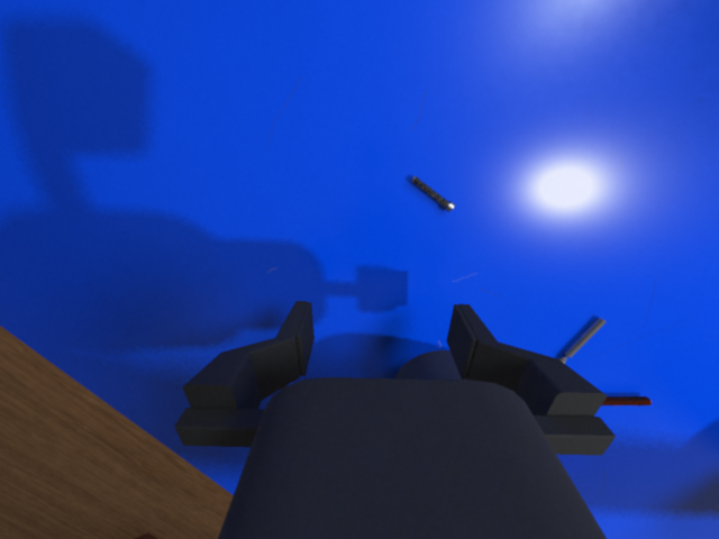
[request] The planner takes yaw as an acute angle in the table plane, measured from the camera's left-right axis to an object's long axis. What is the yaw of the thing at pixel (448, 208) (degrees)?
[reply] 35°
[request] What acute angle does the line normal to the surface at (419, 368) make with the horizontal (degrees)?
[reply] 12°
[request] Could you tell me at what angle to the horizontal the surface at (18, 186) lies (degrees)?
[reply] 0°
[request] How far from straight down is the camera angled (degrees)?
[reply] 23°
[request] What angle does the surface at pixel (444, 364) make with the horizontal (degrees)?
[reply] 78°
